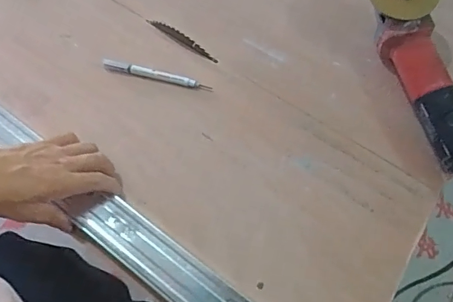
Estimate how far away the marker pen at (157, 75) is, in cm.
59.9
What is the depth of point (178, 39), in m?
0.62
